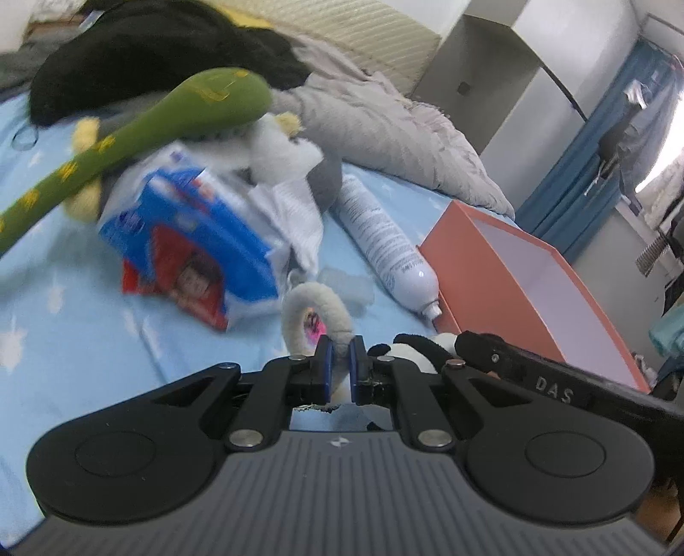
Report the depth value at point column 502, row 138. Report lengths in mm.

That's 1710 millimeters.

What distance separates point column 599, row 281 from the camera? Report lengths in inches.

Somewhere near 68.5 inches.

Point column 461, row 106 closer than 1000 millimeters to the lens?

no

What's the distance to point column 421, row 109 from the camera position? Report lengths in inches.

Roughly 47.2 inches from the viewpoint.

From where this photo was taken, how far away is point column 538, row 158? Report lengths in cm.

The depth is 187.6 centimeters.

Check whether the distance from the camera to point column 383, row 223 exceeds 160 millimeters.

yes

